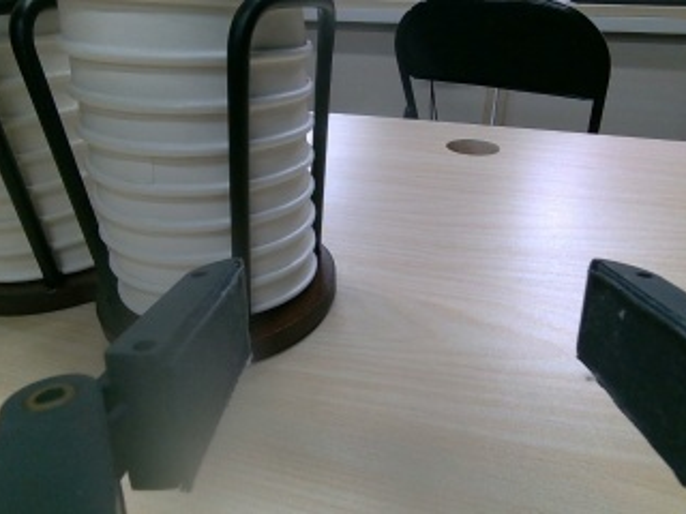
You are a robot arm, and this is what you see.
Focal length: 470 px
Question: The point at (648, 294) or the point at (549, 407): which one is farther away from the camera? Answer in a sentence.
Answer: It would be the point at (549, 407).

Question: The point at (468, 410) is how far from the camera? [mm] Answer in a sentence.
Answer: I'd say 166 millimetres.

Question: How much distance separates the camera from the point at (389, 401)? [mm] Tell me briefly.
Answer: Around 171 millimetres.

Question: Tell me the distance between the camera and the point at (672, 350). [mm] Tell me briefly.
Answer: Depth: 68 millimetres.

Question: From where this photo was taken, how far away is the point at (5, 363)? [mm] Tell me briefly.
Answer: Roughly 196 millimetres from the viewpoint.

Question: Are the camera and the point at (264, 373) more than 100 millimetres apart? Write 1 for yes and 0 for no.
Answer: 1

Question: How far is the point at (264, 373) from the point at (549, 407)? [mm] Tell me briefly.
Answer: About 108 millimetres, straight-line.

